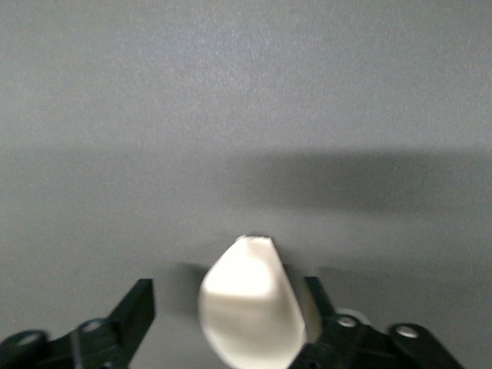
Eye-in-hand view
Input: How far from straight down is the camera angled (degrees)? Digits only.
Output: 16
